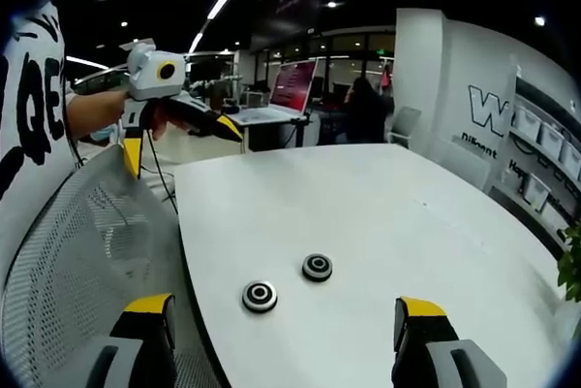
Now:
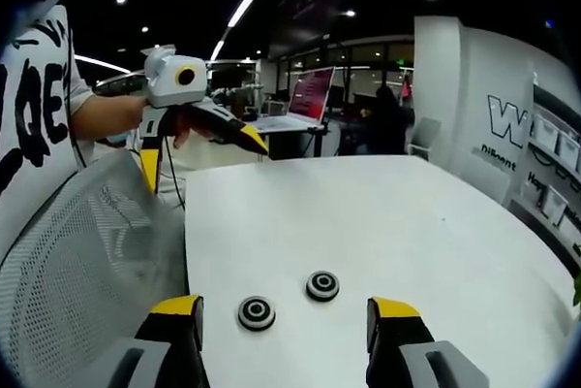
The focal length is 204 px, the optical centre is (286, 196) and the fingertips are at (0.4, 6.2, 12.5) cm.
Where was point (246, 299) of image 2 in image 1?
[249, 283]
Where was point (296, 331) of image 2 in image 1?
[295, 312]
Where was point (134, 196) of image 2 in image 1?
[128, 193]
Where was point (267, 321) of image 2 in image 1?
[270, 303]
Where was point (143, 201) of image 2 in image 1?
[137, 197]
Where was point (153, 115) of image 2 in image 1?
[134, 107]
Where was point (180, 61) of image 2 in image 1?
[163, 56]
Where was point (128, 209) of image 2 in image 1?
[124, 206]
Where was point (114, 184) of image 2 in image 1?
[110, 183]
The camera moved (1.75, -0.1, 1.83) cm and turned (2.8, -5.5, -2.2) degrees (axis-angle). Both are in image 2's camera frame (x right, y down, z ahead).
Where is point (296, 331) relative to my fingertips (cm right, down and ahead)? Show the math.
Match in image 1: (295, 312)
Lens distortion: too large to triangulate
Estimated depth ~ 20.0 cm
Right of the camera ~ 1.2 cm
Down from the camera ~ 15.6 cm
From the fingertips = (right, down, depth) - fingertips = (1.2, 15.6, 20.0) - (0.4, 6.2, 12.5) = (0.8, 9.4, 7.5) cm
Between the fingers? no
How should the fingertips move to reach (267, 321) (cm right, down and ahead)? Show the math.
Match in image 1: (270, 303)
Lens distortion: significant, but it mostly cancels in the depth
Without the rotation = (270, 303) rotated by (-2.8, 5.5, 2.2) degrees = (285, 315)
Parallax in x = 285 - 267 = 18 px
Pixels from centre = 285 - 286 = -1 px
Depth = (focal length * move right - pixels from centre * move ahead) / parallax = (204 * 1.75 - (-1) * 1.83) / 18 = (357 - (-1.83)) / 18 = 358.83 / 18 = 19.9 cm
Right of the camera ~ -2.1 cm
Down from the camera ~ 14.0 cm
From the fingertips = (right, down, depth) - fingertips = (-2.1, 14.0, 19.9) - (0.4, 6.2, 12.5) = (-2.5, 7.8, 7.4) cm
Between the fingers? no
